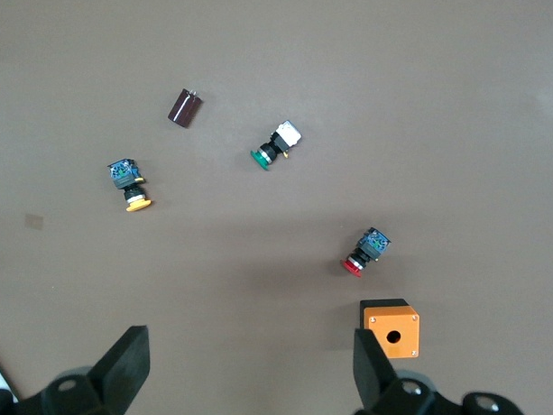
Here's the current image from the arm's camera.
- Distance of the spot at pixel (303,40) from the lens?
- 53.3 centimeters.
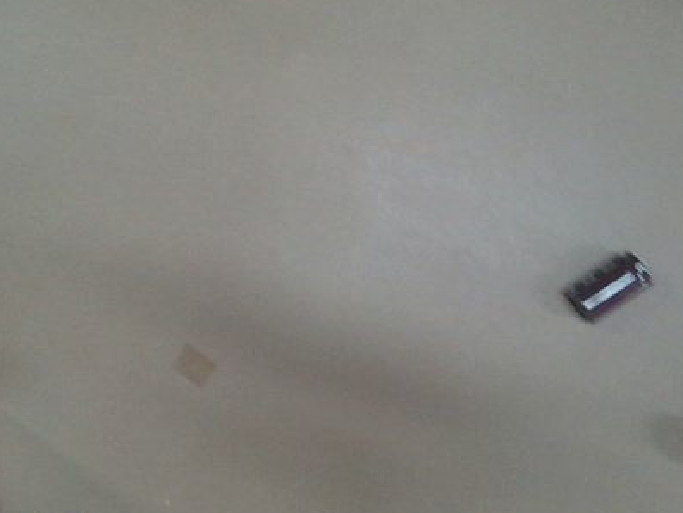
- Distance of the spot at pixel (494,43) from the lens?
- 50.3 centimeters.
